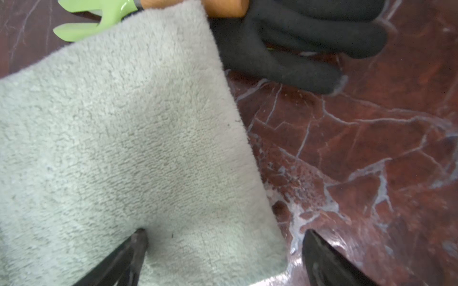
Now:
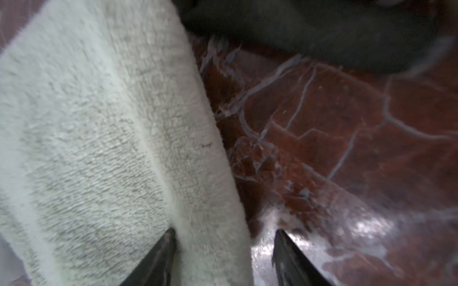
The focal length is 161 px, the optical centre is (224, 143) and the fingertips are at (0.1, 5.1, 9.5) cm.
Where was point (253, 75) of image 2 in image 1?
[241, 86]
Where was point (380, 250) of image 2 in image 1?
[335, 205]
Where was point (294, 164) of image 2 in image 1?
[273, 149]
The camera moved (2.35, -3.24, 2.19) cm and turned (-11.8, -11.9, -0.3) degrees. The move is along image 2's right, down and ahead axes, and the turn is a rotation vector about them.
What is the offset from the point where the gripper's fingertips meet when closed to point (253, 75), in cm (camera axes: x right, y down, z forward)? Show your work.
In image 1: (241, 86)
Lens distortion: small
With the camera's turn undone = (241, 86) rotated by (11.8, 11.9, 0.3) degrees = (280, 41)
Parallax in y = 41 − 75 = -34 px
Pixels from centre = 41 − 143 = -102 px
Depth = (focal length × move down − pixels from centre × move ahead) / parallax = (161 × (-3.24) − (-102) × 2.19) / (-34) = (-521.64 − (-223.38)) / (-34) = -298.26 / (-34) = 8.8 cm
Right of the camera ≈ 1.5 cm
Down from the camera ≈ -3.5 cm
From the fingertips = (right, down, depth) − fingertips = (1.5, -3.5, 8.8) − (0.1, 5.1, 9.5) = (1.4, -8.6, -0.7) cm
Between the fingers? no
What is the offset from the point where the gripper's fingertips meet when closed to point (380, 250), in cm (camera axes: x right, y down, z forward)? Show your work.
In image 1: (335, 205)
Lens distortion: small
With the camera's turn undone = (335, 205) rotated by (11.8, 11.9, 0.3) degrees = (383, 178)
Parallax in y = 178 − 250 = -72 px
Pixels from centre = 178 − 143 = 35 px
Depth = (focal length × move down − pixels from centre × move ahead) / parallax = (161 × (-3.24) − 35 × 2.19) / (-72) = (-521.64 − 76.65) / (-72) = -598.29 / (-72) = 8.3 cm
Right of the camera ≈ 8.1 cm
Down from the camera ≈ 5.2 cm
From the fingertips = (right, down, depth) − fingertips = (8.1, 5.2, 8.3) − (0.1, 5.1, 9.5) = (8.0, 0.1, -1.2) cm
Between the fingers? no
